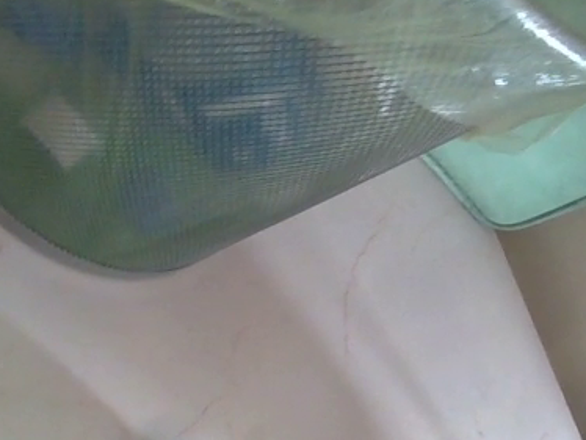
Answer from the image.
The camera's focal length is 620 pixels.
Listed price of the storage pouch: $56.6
In the actual world, the mint-green soft case @ x=563, y=163 is how far from pixel x=544, y=32? Report lengths in millimetres.
=> Around 478 mm.
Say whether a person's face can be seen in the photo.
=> No
Camera distance of the mint-green soft case @ x=563, y=163? Report lengths in millimetres.
=> Depth: 609 mm.
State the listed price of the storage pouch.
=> The storage pouch is listed at $56.6.
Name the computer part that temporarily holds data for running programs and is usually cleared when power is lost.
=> RAM
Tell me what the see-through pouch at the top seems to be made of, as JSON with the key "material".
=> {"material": "plastic mesh"}
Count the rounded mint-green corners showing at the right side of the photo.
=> One
How far are pixel x=138, y=212 and pixel x=365, y=18 from each other? Report lengths in millimetres.
=> 162 mm
